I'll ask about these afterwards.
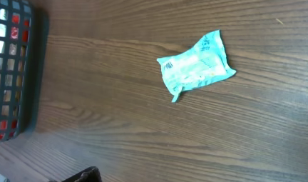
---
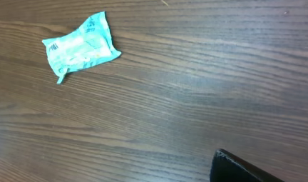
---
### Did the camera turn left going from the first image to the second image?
no

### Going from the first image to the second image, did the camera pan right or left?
right

